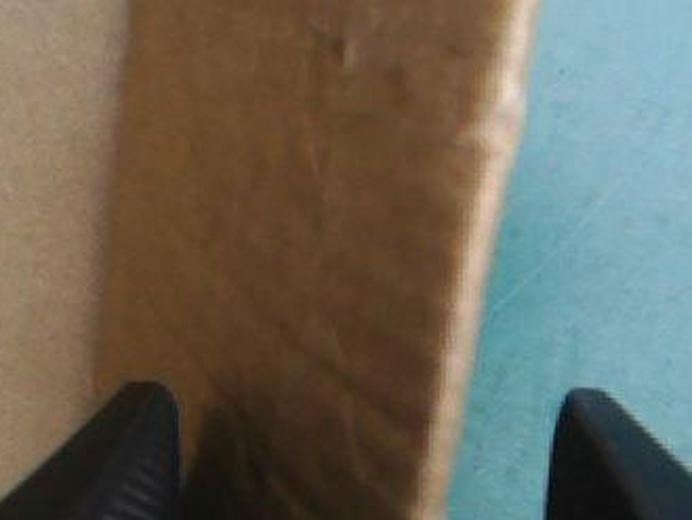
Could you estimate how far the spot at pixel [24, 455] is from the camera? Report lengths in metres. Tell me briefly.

The spot at pixel [24, 455] lies at roughly 0.194m from the camera.

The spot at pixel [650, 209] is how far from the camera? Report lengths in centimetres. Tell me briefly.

The spot at pixel [650, 209] has a depth from the camera of 18.9cm.

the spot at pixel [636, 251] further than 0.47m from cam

no

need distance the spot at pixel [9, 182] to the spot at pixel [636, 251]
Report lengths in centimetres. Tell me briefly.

The estimated distance from the spot at pixel [636, 251] to the spot at pixel [9, 182] is 11.4cm.

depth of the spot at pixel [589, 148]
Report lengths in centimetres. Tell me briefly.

Measured from the camera, the spot at pixel [589, 148] is 18.6cm away.

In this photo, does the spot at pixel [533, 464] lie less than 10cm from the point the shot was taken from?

no

